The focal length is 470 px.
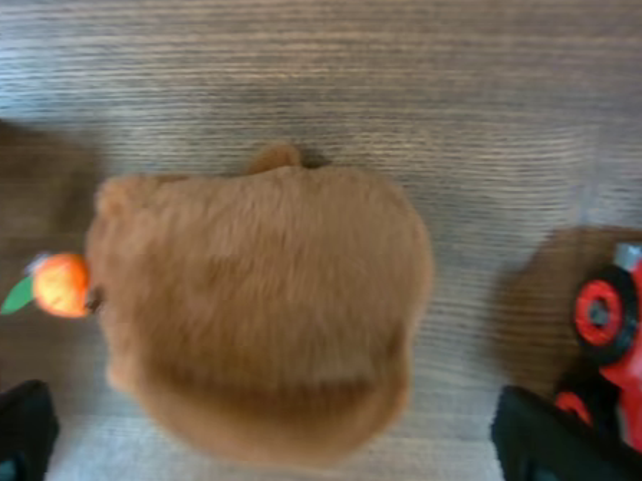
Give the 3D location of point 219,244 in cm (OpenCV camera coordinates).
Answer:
(-3.1, 0.1, 13.7)

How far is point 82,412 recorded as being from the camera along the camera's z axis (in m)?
0.193

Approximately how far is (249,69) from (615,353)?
16.2 cm

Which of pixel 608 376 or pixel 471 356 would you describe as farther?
pixel 471 356

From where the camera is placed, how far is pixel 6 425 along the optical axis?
2.91 inches

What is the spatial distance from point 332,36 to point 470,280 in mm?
108

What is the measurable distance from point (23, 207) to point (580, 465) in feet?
0.653

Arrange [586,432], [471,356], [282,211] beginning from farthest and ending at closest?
[471,356] > [282,211] > [586,432]

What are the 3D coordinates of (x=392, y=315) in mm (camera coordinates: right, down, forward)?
(21, 23, 144)

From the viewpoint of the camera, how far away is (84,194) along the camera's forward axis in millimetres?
180

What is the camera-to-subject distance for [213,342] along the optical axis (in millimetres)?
135

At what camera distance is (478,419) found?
198 mm

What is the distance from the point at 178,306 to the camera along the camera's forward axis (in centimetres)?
13.5

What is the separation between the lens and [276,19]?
0.568 ft

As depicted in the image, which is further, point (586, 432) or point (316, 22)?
point (316, 22)

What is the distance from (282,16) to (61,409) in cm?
18.8

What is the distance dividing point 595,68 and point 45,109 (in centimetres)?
21.0

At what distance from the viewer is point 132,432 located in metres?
0.195

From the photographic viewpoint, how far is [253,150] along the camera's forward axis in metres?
0.180

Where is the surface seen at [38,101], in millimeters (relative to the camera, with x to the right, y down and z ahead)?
(-113, -56, 174)

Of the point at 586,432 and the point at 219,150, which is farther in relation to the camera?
the point at 219,150

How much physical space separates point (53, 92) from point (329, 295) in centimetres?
13.6

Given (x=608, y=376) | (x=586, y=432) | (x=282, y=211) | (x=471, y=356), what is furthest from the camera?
(x=471, y=356)
